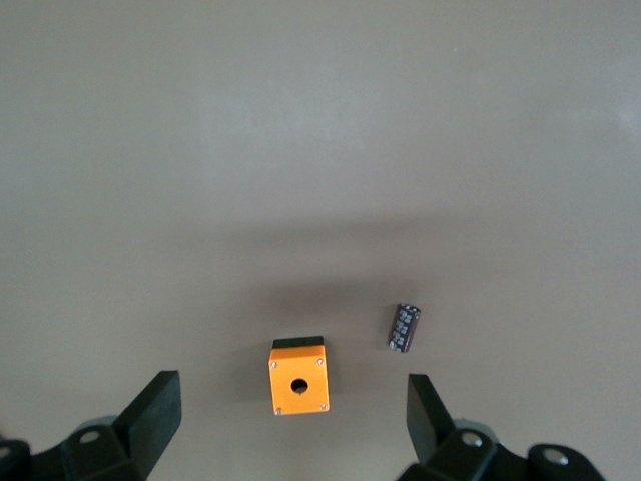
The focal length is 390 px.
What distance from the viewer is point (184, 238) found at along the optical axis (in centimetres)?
51.6

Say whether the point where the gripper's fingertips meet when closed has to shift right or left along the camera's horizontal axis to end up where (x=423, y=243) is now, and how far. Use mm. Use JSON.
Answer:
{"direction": "right", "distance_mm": 147}

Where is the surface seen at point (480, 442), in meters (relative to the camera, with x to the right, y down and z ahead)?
(0.042, 0.054, 0.103)

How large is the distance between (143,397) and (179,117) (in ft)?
1.414

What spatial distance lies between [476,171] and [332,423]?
0.417 meters

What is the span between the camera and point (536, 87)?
49.6 cm

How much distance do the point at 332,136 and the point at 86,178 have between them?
32.1 centimetres

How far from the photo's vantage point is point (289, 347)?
0.525 meters

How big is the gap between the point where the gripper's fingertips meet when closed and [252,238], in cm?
37.1

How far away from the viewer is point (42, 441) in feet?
1.859

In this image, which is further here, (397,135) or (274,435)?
(274,435)

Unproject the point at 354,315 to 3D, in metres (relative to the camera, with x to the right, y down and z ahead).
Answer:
(0.044, 0.103, 0.546)

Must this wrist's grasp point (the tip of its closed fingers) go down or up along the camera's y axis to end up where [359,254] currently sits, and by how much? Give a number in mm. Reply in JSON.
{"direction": "up", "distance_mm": 43}

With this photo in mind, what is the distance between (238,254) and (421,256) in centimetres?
24.9

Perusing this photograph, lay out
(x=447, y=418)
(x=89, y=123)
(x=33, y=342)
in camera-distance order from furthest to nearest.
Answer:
(x=33, y=342) > (x=89, y=123) > (x=447, y=418)

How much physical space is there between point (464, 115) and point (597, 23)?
0.647ft

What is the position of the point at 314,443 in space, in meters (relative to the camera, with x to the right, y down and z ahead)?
(-0.012, 0.305, 0.584)

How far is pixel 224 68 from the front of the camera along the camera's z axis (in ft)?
1.565

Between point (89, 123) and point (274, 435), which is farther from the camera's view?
point (274, 435)

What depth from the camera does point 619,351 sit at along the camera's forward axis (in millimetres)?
573

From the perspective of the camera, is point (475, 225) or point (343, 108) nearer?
point (343, 108)

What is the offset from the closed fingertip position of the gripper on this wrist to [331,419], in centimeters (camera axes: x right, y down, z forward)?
(2.3, 20.5, 41.4)

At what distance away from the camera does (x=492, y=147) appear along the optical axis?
1.668 ft

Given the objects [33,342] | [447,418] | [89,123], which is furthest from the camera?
[33,342]

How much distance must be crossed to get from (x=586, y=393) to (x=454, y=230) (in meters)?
0.336

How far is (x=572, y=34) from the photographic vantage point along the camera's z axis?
484mm

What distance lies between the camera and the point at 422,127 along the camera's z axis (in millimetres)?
500
